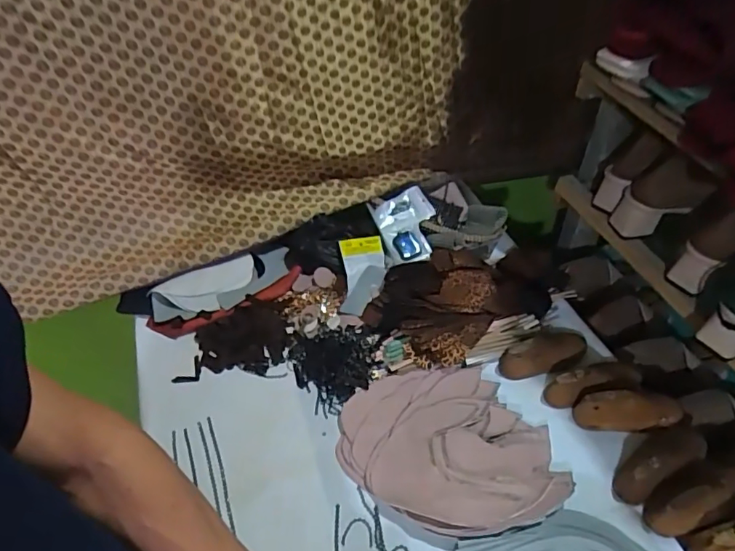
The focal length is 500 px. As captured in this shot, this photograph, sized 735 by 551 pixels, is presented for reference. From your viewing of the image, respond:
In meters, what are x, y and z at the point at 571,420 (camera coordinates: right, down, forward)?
(0.281, 0.201, 0.710)

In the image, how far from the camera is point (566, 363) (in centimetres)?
74.9

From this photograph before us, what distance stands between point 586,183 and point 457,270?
0.34 m

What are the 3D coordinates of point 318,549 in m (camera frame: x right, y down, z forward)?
(-0.058, 0.323, 0.582)

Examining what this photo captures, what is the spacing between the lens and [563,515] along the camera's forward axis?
0.58 metres

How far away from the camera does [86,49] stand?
67.3 centimetres

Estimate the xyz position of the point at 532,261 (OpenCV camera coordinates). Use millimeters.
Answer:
(289, -25, 898)

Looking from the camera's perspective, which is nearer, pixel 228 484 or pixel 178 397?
pixel 228 484

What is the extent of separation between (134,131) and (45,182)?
0.18m

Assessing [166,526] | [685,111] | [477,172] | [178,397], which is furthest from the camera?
[477,172]

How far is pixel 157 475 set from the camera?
35.9cm

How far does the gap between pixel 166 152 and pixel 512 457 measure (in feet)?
2.28

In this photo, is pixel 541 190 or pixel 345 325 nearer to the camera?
pixel 345 325

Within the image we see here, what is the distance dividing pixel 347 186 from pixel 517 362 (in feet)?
1.52

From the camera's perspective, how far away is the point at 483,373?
75.6cm

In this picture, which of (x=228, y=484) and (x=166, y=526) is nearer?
(x=166, y=526)

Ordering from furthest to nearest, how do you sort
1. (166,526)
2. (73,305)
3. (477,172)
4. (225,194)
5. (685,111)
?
(477,172) > (225,194) > (73,305) > (685,111) > (166,526)

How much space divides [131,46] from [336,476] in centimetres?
66.2

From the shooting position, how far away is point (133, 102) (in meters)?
0.74

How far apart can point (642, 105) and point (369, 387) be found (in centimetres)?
52.0

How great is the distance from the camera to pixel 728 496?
60.0 cm

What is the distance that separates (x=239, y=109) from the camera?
2.623 ft

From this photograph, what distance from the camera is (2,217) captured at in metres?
0.80
